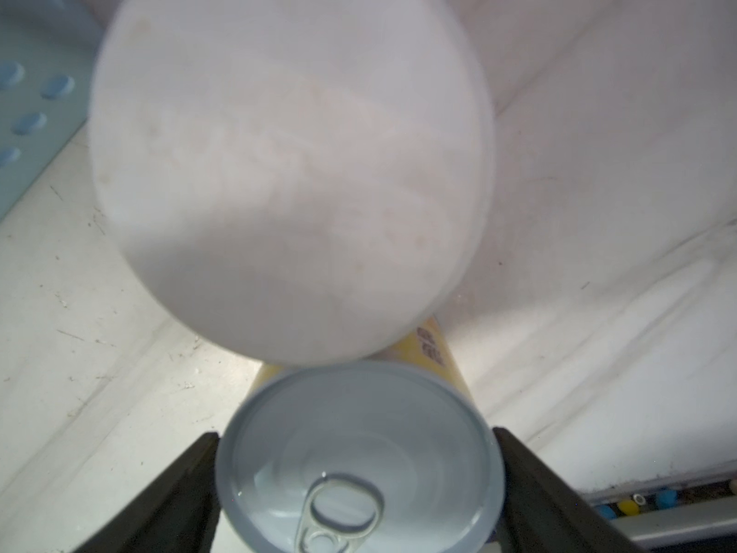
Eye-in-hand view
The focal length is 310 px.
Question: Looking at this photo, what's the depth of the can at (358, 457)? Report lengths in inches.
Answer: 3.2

